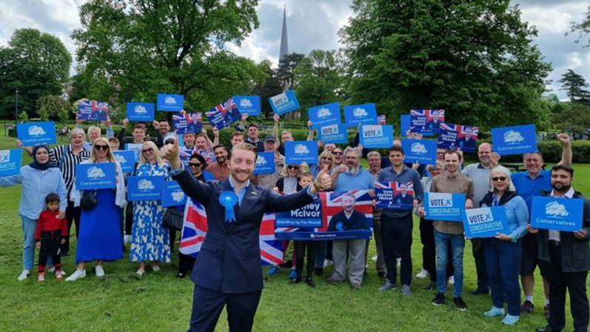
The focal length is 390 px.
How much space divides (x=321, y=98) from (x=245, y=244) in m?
69.6

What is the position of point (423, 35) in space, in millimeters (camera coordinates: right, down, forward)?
(7986, -8055, 24094)

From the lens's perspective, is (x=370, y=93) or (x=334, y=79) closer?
(x=370, y=93)

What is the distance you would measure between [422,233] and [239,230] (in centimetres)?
468

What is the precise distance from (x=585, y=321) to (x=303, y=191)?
411 cm

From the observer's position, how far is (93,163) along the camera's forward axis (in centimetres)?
621

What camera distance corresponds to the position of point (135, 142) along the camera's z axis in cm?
877

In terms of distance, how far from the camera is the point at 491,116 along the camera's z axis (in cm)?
2528

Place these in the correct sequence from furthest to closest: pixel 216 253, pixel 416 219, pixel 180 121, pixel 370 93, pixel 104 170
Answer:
pixel 370 93
pixel 416 219
pixel 180 121
pixel 104 170
pixel 216 253

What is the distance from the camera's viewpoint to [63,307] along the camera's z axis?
5.29 metres

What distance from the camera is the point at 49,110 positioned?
2018 inches

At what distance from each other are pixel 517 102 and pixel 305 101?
157ft

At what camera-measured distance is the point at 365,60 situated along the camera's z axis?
91.9ft

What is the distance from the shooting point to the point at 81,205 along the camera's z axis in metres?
6.31

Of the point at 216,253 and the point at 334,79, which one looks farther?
the point at 334,79

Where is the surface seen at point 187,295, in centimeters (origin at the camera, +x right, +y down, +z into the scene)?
(-162, 195, 588)

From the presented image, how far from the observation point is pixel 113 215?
647 centimetres

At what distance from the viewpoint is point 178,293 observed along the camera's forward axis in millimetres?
5926

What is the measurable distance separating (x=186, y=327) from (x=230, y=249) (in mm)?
2469

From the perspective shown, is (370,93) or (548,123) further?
(548,123)

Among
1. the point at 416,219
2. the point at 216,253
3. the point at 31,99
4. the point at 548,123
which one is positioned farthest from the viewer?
the point at 31,99

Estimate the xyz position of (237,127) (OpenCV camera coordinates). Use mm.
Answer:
(-1475, -974, 9930)

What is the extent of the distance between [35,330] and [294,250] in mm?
3812
